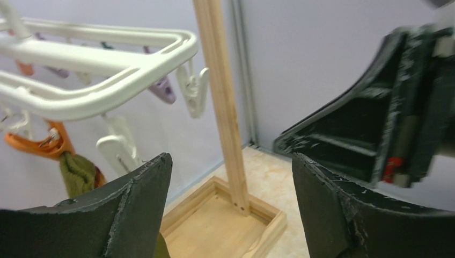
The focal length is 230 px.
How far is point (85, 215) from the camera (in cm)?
6.2
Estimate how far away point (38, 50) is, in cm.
21.3
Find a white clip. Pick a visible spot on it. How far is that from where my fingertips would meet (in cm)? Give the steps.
Where the fingertips would meet: pixel (231, 159), depth ≈ 14.9 cm
White clip: pixel (116, 145), depth ≈ 16.0 cm
Ahead = object depth - fingertip depth = 16.0 - 14.9 = 1.1 cm
Right of the fingertips ≈ -8.0 cm
Down from the fingertips ≈ -0.8 cm
Total distance = sqrt(ahead^2 + right^2 + down^2) = sqrt(1.1^2 + (-8.0)^2 + (-0.8)^2) = 8.1 cm
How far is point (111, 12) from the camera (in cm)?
48.3
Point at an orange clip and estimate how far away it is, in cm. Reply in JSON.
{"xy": [54, 147], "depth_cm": 17.7}
